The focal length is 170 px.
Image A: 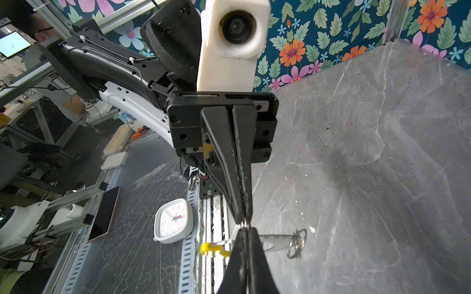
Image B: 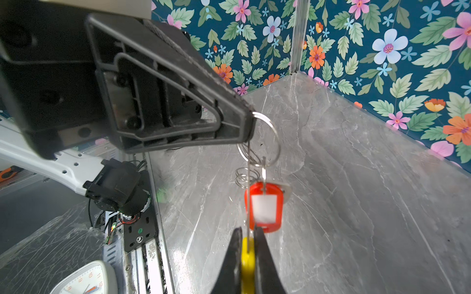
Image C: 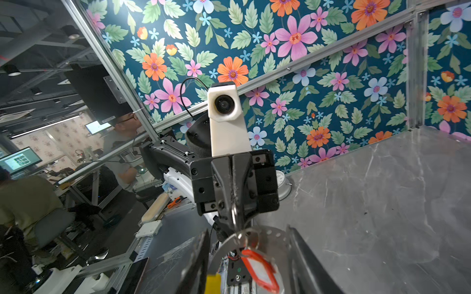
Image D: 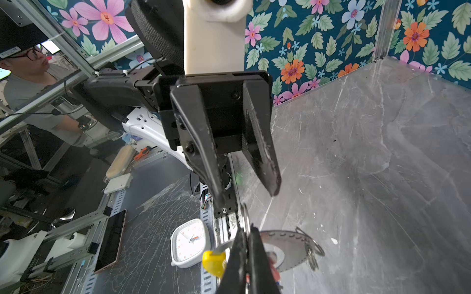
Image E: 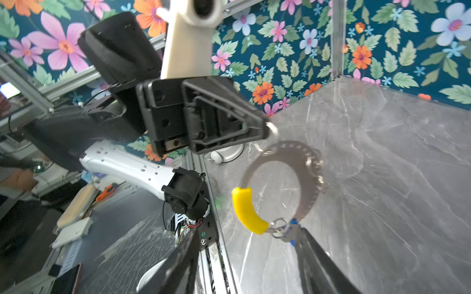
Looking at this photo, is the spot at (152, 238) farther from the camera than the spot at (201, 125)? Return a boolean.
True
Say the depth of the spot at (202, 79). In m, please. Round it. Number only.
0.15
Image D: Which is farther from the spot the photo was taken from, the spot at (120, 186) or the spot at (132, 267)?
spot at (120, 186)
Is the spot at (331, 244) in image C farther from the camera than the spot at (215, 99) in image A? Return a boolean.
True
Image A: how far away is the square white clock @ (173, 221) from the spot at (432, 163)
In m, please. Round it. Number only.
0.61
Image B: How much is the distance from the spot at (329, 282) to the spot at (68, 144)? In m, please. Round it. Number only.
0.41
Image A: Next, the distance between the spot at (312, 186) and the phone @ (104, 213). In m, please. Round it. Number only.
0.68
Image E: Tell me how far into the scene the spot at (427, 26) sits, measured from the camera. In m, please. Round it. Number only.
0.46
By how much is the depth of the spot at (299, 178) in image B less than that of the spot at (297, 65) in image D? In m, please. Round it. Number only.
0.24
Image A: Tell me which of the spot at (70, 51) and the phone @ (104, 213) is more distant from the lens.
phone @ (104, 213)
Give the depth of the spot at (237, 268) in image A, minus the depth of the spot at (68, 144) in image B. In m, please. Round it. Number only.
-0.02
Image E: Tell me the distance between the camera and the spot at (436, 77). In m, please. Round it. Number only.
0.49
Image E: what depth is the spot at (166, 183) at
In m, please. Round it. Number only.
0.38
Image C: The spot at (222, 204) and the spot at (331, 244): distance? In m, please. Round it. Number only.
0.39
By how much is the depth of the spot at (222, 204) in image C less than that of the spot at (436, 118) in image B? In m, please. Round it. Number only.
0.27
